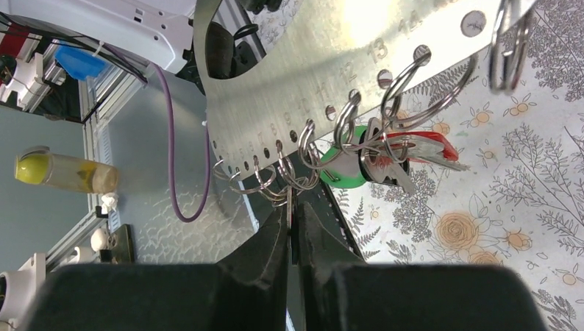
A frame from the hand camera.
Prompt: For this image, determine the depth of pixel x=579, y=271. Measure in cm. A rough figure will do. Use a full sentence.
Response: Pixel x=579, y=271 has a depth from the camera of 28 cm.

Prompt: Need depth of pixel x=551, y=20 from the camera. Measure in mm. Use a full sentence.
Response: The depth of pixel x=551, y=20 is 329 mm.

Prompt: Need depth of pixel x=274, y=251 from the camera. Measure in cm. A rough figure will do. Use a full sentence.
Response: Along the camera's viewing axis, pixel x=274, y=251 is 9 cm out.

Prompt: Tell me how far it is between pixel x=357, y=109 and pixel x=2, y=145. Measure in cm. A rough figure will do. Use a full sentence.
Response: The segment joining pixel x=357, y=109 and pixel x=2, y=145 has a length of 256 cm.

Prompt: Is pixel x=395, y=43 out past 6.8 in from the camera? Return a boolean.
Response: false

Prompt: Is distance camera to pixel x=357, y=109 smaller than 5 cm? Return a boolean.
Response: false

